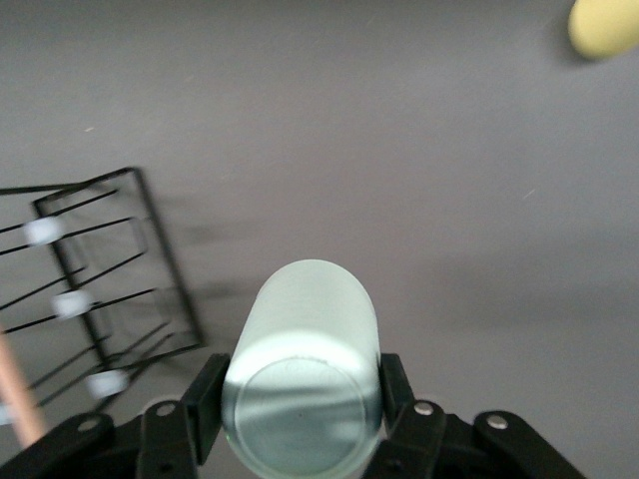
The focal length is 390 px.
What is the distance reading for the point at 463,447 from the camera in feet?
0.338

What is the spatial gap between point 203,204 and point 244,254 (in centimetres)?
7.4

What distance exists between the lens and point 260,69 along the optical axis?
41.0cm

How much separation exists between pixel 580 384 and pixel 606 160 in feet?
0.864

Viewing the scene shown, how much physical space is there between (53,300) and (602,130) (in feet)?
2.160

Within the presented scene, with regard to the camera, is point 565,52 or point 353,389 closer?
point 353,389

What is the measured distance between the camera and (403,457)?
86mm

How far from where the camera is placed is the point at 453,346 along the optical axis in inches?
17.97

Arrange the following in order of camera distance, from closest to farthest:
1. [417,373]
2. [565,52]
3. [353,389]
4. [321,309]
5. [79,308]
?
[353,389] → [321,309] → [79,308] → [565,52] → [417,373]

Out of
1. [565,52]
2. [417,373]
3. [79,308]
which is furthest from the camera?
[417,373]

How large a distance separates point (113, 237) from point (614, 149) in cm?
56.6

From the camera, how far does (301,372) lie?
12.4 cm

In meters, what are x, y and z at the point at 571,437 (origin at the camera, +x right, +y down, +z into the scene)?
(0.307, 0.242, 0.471)

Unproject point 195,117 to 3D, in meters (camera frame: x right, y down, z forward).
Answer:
(-0.139, -0.136, 0.423)

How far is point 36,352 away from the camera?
0.486 metres

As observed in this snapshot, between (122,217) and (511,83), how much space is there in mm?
454

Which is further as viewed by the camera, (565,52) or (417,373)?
(417,373)

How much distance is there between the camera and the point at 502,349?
0.454 meters

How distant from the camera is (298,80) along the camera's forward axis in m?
0.410

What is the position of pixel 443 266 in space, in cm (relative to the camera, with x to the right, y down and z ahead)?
(13.8, 2.9, 43.9)

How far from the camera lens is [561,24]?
1.270ft

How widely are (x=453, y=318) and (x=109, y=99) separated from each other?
0.462 m

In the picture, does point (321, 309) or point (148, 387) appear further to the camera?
point (148, 387)
